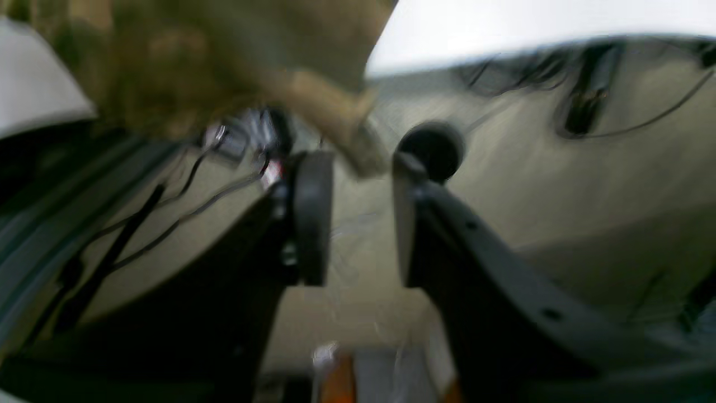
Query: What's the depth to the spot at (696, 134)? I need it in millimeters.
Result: ~981mm
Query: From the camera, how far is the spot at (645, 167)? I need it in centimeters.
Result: ~104.9cm
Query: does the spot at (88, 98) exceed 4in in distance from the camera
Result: Yes
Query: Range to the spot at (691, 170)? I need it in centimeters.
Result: ~106.1cm
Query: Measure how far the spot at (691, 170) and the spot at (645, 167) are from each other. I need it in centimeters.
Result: ~18.1cm
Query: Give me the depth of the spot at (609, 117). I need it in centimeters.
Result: ~94.8cm
